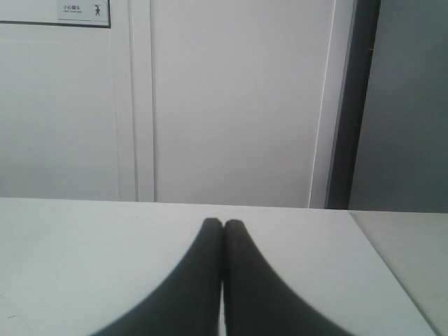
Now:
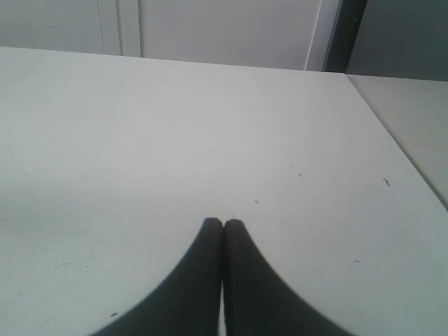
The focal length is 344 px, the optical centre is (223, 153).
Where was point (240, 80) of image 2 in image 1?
[245, 221]
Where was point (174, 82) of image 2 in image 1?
[183, 227]
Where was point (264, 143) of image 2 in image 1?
hidden
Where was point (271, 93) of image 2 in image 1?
[275, 235]
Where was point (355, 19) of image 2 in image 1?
[349, 149]
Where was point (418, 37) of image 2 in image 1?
[410, 165]
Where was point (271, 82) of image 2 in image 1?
[275, 222]
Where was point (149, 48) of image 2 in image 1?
[160, 179]
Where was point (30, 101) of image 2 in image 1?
[47, 259]
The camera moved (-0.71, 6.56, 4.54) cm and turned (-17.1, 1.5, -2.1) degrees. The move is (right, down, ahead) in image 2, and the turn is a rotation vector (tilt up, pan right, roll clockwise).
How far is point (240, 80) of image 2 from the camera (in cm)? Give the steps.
Same point in image 1: (245, 221)
Lens distortion: small
Without the rotation = (245, 221) rotated by (17.1, -1.5, 2.1) degrees = (235, 118)
Disparity in y = 118 - 80 = 38 px
Pixels from centre = 118 - 153 = -35 px
Depth = (focal length * move down - pixels from centre * move ahead) / disparity = (344 * 6.56 - (-35) * 4.54) / 38 = (2256.64 - (-158.9)) / 38 = 2415.54 / 38 = 63.6 cm
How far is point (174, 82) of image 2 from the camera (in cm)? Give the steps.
Same point in image 1: (183, 227)
Lens distortion: small
Without the rotation = (183, 227) rotated by (17.1, -1.5, 2.1) degrees = (174, 122)
Disparity in y = 122 - 82 = 40 px
Pixels from centre = 122 - 153 = -31 px
Depth = (focal length * move down - pixels from centre * move ahead) / disparity = (344 * 6.56 - (-31) * 4.54) / 40 = (2256.64 - (-140.74)) / 40 = 2397.38 / 40 = 59.9 cm
